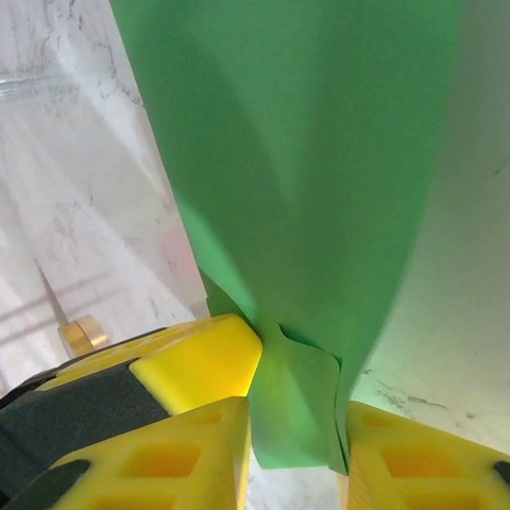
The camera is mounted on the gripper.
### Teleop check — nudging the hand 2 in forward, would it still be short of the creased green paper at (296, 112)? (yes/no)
No.

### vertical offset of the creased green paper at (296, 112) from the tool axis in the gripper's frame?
2.5 in up.

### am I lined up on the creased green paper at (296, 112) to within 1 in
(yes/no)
No.

